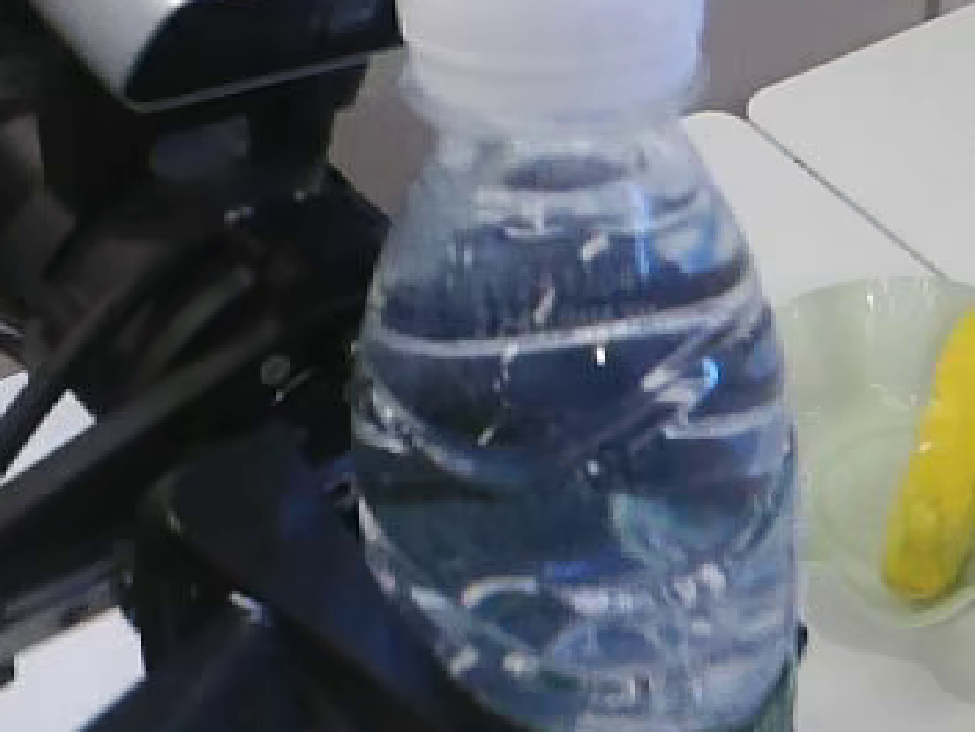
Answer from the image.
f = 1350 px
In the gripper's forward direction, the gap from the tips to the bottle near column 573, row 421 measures 68 mm.
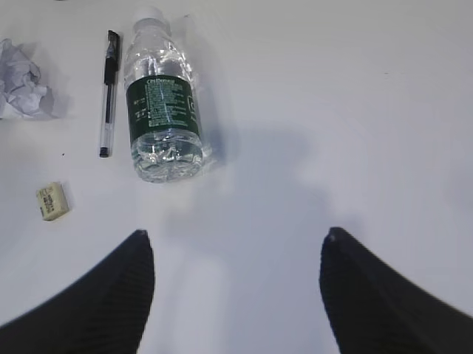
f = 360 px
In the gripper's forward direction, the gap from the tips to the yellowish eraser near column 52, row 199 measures 212 mm.
